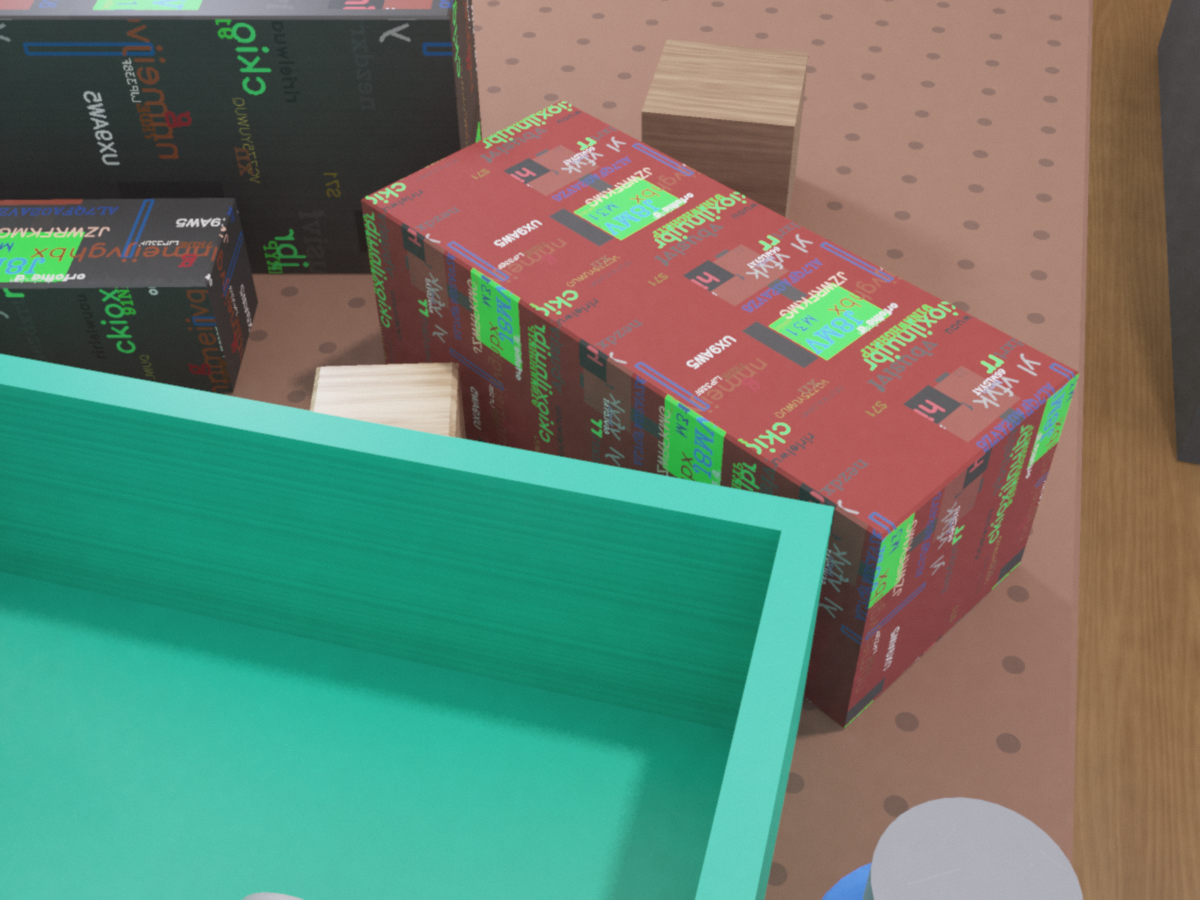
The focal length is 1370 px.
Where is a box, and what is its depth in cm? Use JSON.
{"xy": [725, 368], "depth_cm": 32.4}
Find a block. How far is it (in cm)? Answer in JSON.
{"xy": [730, 116], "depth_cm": 44.4}
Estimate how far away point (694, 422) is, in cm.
31.4
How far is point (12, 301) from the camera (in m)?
0.397
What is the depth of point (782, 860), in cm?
30.8
